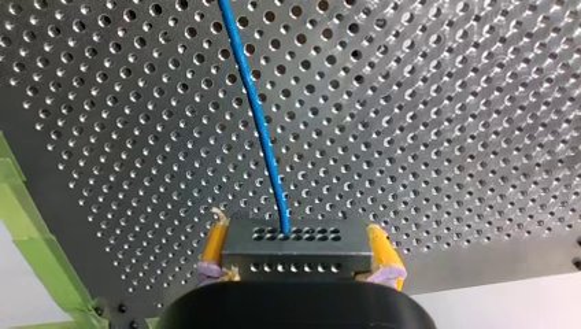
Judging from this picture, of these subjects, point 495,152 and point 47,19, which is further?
point 495,152

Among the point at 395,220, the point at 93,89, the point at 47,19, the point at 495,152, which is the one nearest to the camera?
the point at 47,19

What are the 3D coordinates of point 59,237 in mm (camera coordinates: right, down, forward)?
(-234, 62, 417)

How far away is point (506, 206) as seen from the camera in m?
0.40

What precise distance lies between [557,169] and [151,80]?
36.4 cm

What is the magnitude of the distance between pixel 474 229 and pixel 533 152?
9.3 cm

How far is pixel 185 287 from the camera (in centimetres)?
45.5

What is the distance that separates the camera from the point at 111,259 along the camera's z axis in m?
0.43

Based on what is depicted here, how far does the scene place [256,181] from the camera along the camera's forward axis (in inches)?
15.17

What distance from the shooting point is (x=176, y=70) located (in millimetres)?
326

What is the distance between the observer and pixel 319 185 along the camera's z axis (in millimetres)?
385

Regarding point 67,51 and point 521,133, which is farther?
point 521,133

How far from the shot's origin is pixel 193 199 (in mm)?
392

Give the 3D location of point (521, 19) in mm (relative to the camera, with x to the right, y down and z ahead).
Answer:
(171, -117, 309)

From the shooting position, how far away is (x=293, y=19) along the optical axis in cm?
30.8

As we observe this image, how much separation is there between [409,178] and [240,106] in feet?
0.55

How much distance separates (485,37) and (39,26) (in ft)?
1.10

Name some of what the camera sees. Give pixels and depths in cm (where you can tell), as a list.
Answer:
- grey connector (298, 267)
- holed table (444, 103): 34.3 cm
- blue cable (256, 115)
